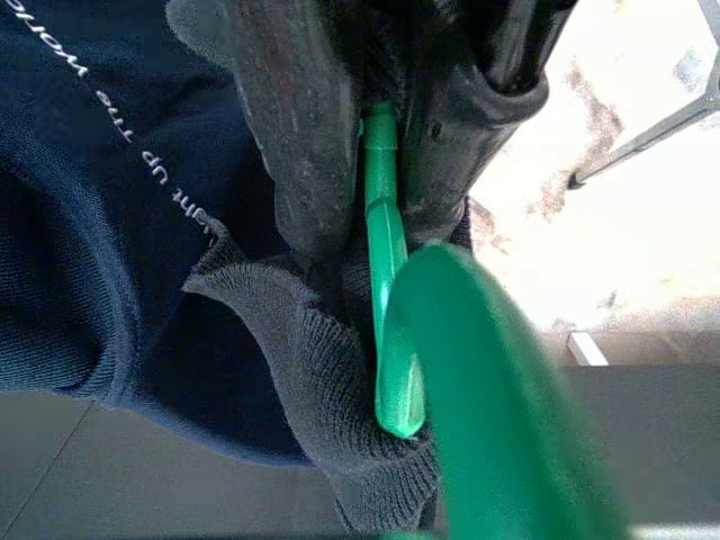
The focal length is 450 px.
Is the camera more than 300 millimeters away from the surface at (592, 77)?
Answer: yep
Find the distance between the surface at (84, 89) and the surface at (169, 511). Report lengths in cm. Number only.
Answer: 51.4
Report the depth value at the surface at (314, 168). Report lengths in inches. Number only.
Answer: 2.5
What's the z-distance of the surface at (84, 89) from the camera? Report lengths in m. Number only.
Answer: 0.195
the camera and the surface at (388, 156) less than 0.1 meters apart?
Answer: yep
